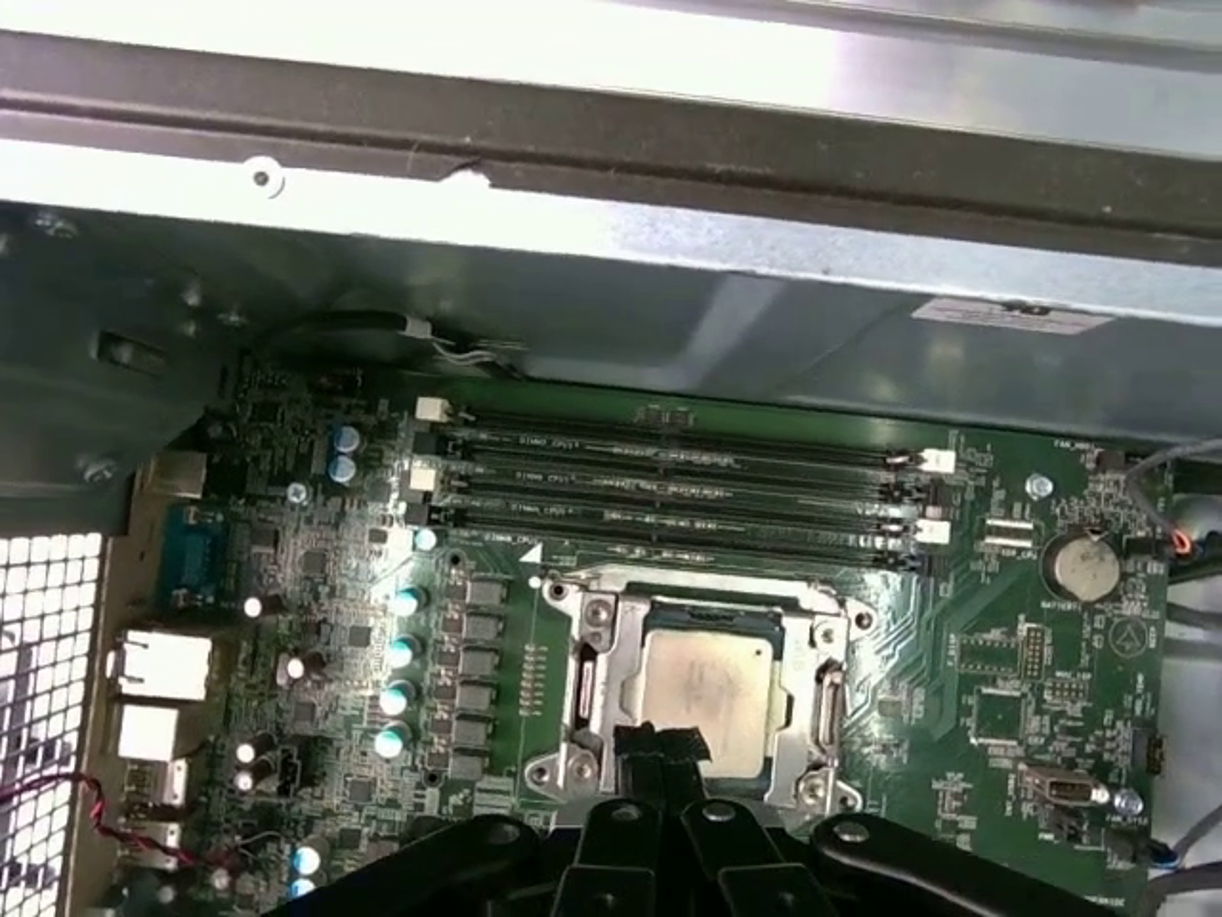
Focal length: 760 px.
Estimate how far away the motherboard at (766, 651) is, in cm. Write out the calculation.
Physical size ≈ 28.6 cm
Edge pixels: (191, 638), (1159, 661)
Size in pixels = √((1159 − 191)² + (661 − 638)²) = 968 px
Depth = focal length × physical size / size in pixels = 760 × 28.6 / 968 = 22.5 cm
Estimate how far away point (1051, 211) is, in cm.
8.5
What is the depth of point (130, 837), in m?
0.203
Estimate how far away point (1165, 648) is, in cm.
24.9
